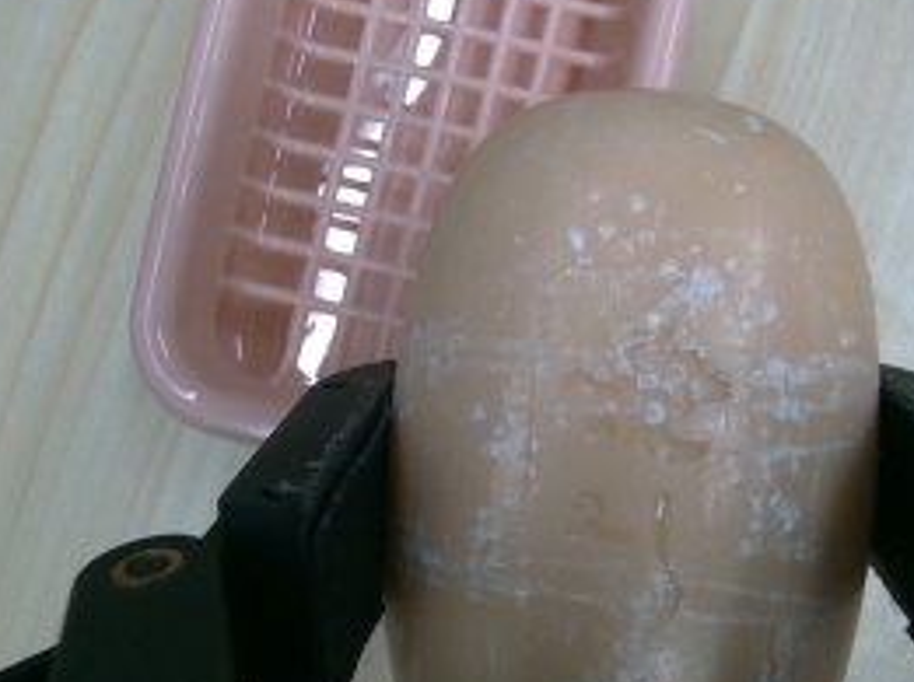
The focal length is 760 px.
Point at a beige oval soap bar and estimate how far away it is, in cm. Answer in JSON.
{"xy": [635, 449], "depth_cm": 7.3}
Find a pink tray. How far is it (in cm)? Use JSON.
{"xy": [372, 50], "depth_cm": 15.4}
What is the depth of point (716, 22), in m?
0.16
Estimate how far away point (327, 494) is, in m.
0.07
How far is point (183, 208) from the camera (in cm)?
13.7
